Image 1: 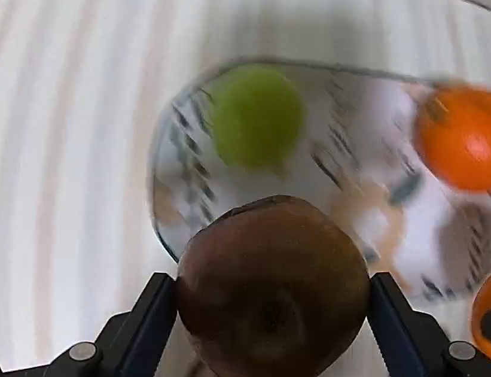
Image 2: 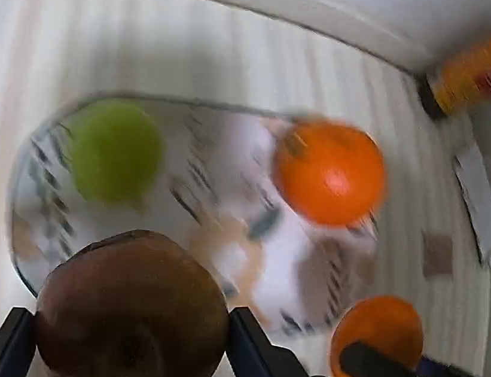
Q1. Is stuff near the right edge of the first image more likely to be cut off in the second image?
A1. no

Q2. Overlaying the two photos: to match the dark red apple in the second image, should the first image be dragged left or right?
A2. left

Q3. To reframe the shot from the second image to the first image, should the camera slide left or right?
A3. left

